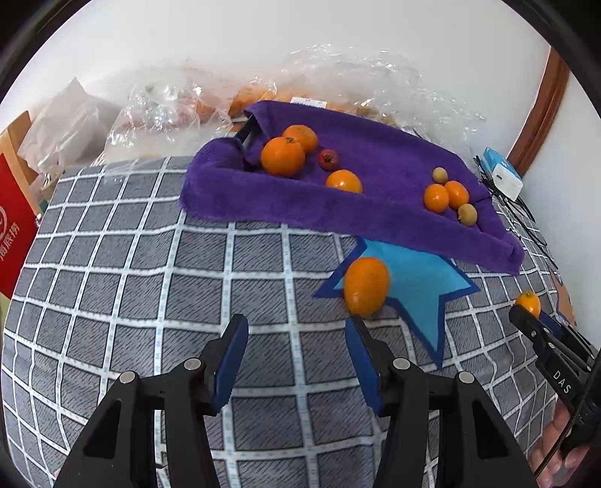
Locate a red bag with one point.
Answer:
(15,229)

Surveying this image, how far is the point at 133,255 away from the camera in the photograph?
0.15m

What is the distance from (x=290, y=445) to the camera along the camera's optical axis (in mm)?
96

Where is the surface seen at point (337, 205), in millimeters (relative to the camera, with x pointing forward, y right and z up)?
(170, 31, 42)

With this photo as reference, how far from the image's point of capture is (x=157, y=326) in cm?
12.3

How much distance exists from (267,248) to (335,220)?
58mm

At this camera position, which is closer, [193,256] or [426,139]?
[193,256]

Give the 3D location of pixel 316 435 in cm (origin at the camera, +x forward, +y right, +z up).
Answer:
(10.1, 1.1, -9.7)

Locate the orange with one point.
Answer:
[529,303]

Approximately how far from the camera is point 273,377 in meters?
0.12

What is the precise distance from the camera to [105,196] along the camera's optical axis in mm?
173

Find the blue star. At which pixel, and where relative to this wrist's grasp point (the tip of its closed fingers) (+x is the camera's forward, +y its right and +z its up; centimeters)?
(417, 280), offset (4.7, 10.2, 1.8)

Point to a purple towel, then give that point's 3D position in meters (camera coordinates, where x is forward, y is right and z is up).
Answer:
(375,210), at (0.171, 0.061, 0.039)

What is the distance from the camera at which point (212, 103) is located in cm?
23.7

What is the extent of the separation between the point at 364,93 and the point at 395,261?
0.33m

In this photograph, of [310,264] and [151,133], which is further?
[151,133]

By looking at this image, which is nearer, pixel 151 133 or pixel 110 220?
pixel 110 220

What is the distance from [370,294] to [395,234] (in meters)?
0.07

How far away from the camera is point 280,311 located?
145 millimetres

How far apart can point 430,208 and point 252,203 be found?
189 millimetres

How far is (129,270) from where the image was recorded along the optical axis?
0.466 ft
